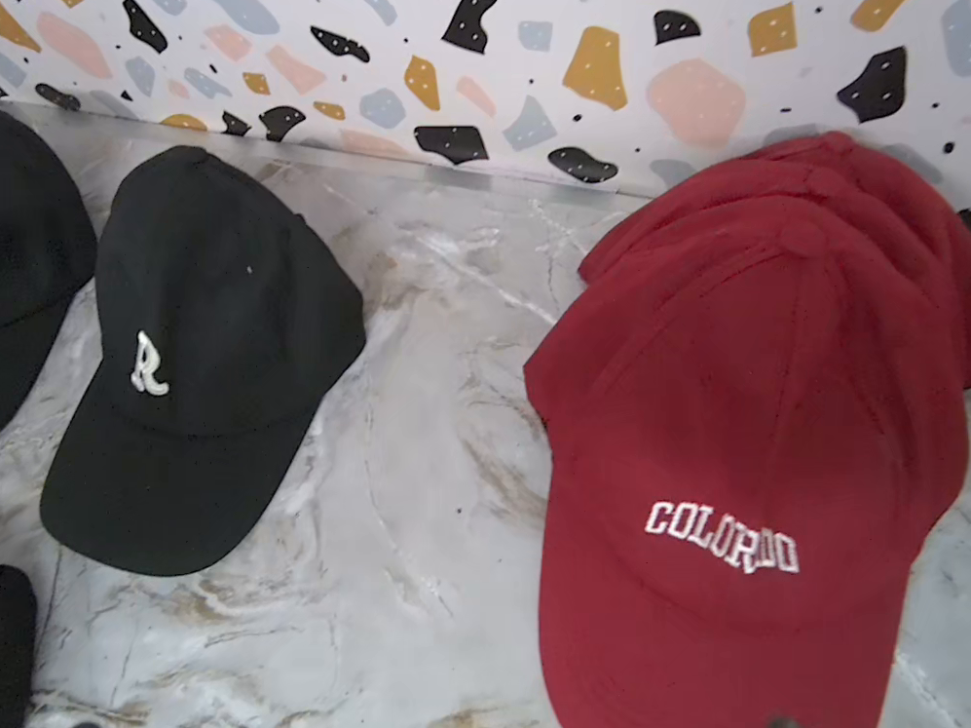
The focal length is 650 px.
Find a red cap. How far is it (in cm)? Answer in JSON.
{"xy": [744, 384], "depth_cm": 27.1}
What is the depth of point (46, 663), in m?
0.39
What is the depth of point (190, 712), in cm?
35.7
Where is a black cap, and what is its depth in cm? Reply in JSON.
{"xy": [231, 307], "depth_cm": 37.6}
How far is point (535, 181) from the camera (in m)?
0.49
